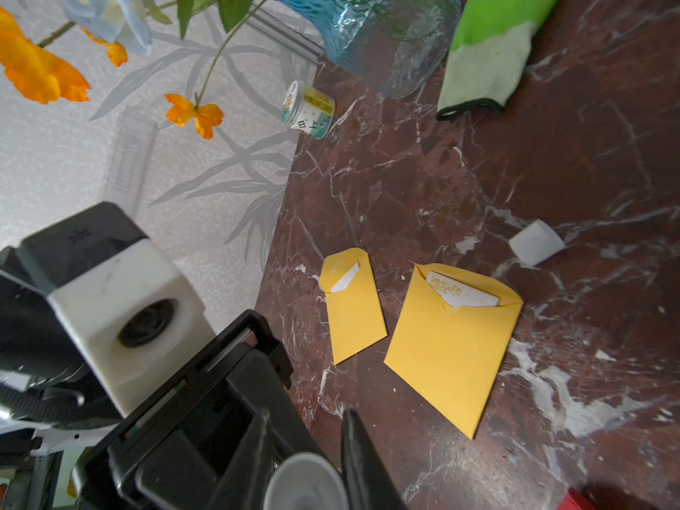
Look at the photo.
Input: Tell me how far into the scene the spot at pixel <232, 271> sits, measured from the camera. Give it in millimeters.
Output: The camera is 764 millimeters from the spot at pixel <232, 271>.
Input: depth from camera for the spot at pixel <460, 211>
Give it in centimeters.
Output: 29.9 centimeters, roughly.
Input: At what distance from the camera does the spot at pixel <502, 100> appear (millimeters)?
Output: It's roughly 276 millimeters from the lens.
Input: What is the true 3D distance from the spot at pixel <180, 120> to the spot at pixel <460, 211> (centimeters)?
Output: Close to 35.0 centimeters.
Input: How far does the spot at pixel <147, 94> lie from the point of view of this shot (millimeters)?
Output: About 607 millimeters.
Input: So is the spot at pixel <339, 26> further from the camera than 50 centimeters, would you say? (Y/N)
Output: N
